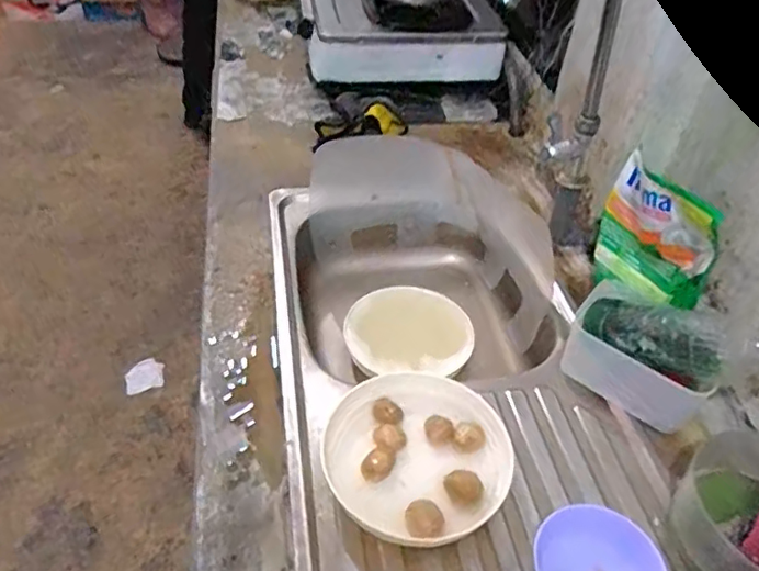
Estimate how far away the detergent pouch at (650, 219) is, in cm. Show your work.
Edges: (639, 150), (597, 282)
True size: about 16.3 cm
Size in the image = sqrt((639 - 597)^2 + (282 - 150)^2) = 139 px
Focal length: about 630 px
Depth = focal length * true size / size in the image = 630 * 16.3 / 139 = 73.9 cm
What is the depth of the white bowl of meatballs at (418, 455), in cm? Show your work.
Edges: (321, 459), (515, 459)
True size: about 20.0 cm
Size in the image = 515 - 321 = 194 px
Depth = focal length * true size / size in the image = 630 * 20.0 / 194 = 64.9 cm
